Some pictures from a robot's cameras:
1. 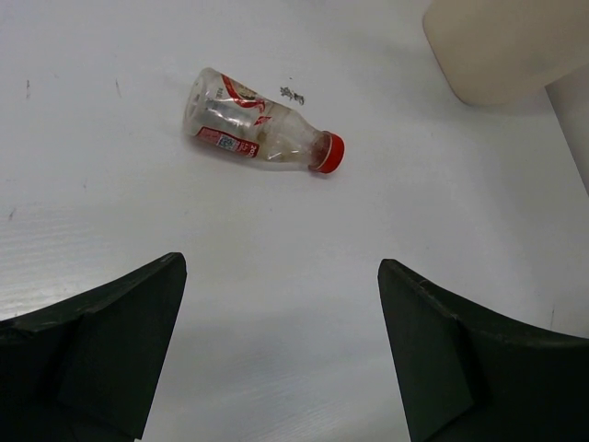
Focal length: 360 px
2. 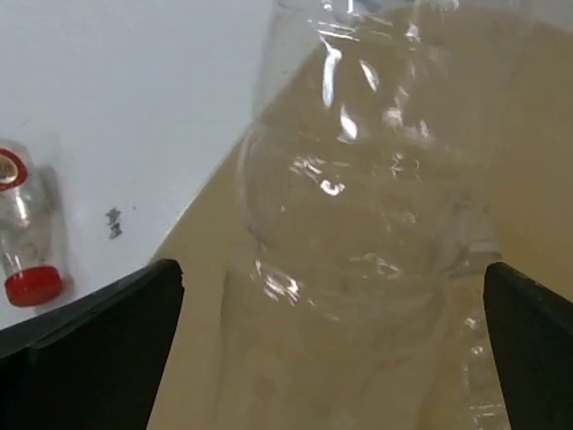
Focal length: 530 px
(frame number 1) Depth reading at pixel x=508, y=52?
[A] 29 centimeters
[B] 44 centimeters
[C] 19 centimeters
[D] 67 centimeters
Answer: B
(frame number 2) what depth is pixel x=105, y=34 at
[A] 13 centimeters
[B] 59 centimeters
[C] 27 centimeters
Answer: B
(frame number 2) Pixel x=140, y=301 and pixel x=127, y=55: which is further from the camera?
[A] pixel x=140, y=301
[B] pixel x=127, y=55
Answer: B
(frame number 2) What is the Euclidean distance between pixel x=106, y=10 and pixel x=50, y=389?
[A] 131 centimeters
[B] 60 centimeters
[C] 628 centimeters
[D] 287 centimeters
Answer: B
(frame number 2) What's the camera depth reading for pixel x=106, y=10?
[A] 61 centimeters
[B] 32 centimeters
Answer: A
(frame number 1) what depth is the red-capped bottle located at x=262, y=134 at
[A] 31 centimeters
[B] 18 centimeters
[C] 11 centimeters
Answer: A
